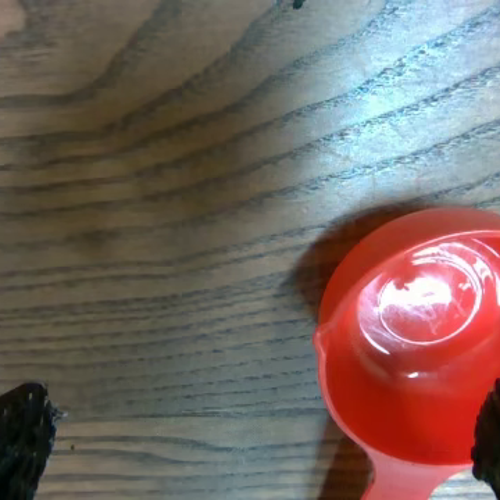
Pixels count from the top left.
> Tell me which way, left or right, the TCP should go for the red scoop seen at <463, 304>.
right
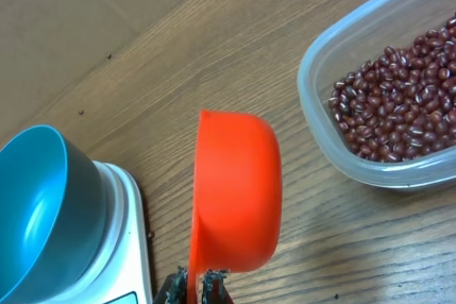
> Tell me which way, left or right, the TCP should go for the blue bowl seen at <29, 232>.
left
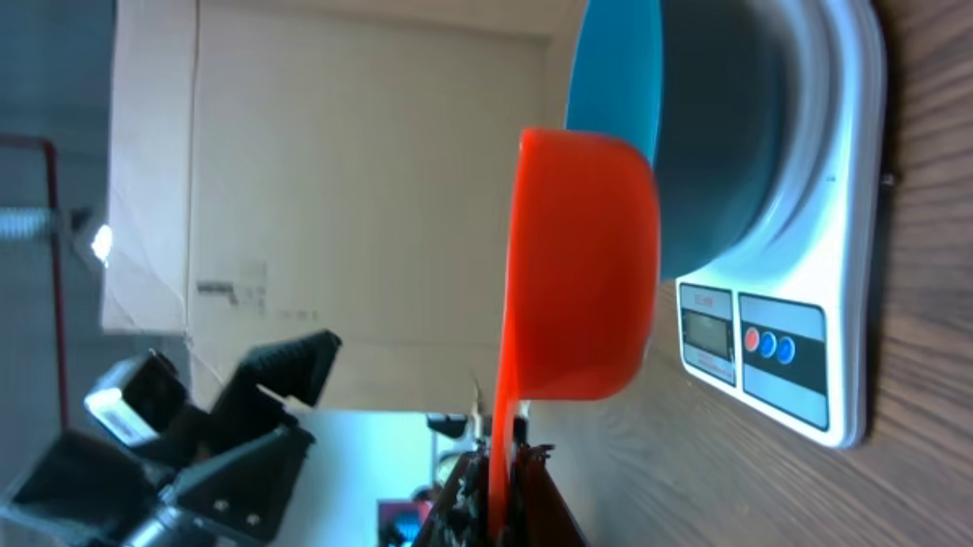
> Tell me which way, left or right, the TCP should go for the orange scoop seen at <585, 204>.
right
